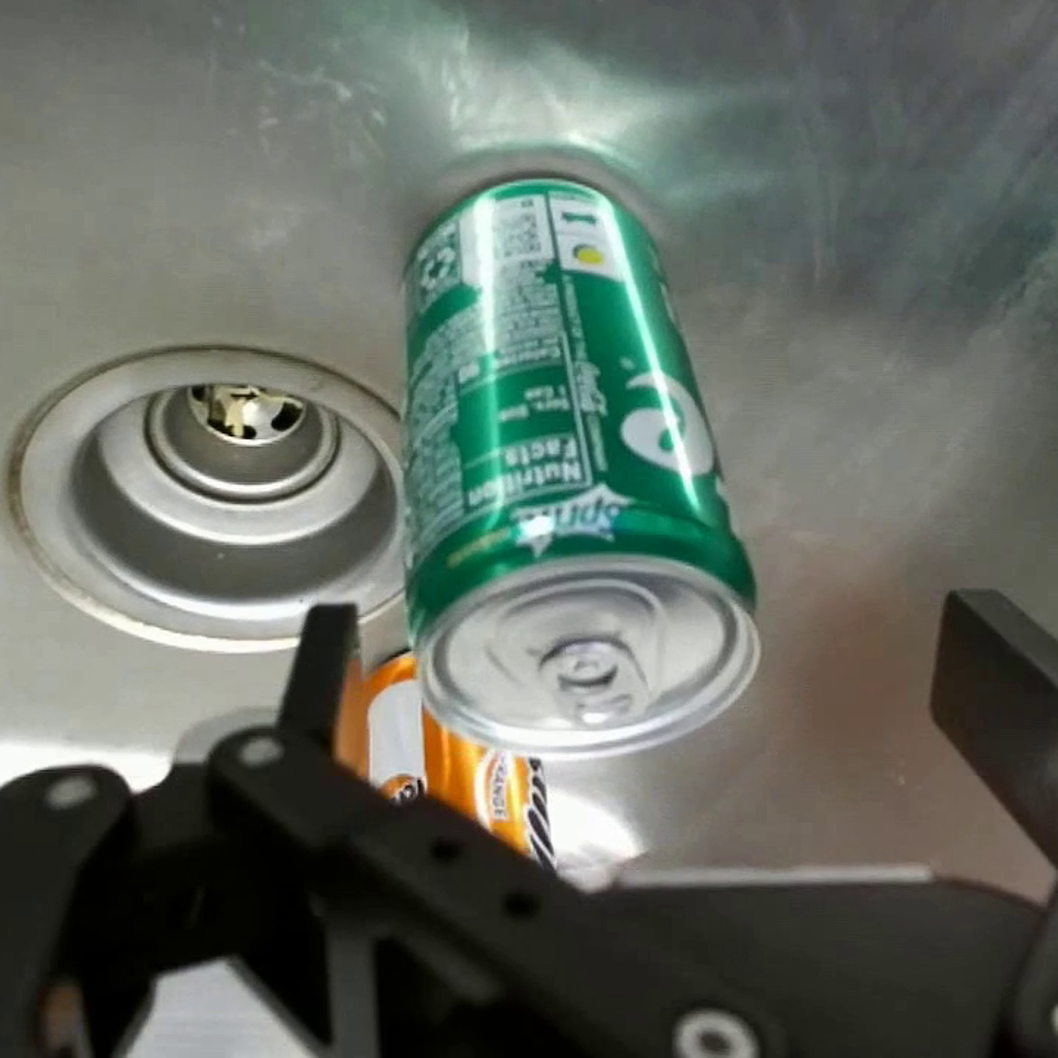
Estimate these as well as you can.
1. To blur out the round metal drain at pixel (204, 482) for privacy, which half of the image should I blur, right or left?
Left
2. If the robot kept only the right half of the image, would the round metal drain still be visible?
No
